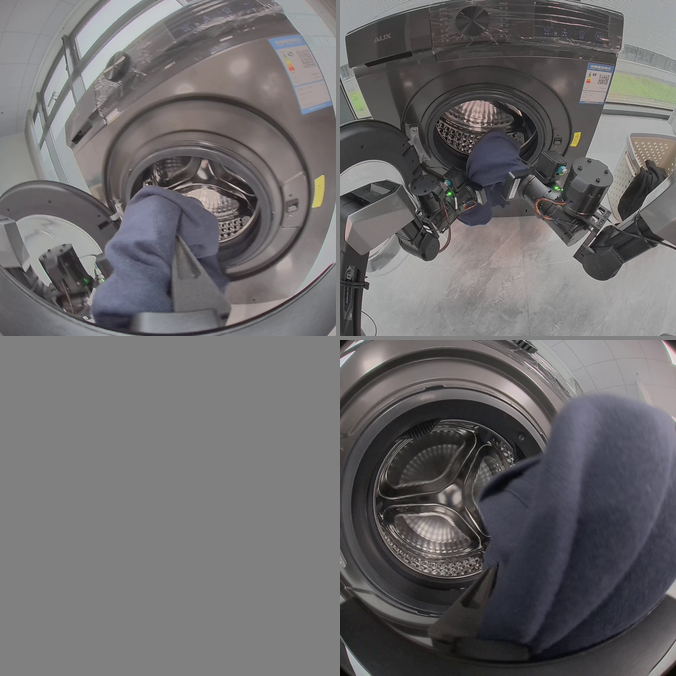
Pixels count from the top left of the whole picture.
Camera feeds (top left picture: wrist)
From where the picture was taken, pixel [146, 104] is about 7 inches away.
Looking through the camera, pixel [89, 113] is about 9 inches away.
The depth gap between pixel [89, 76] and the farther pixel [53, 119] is 21 inches.
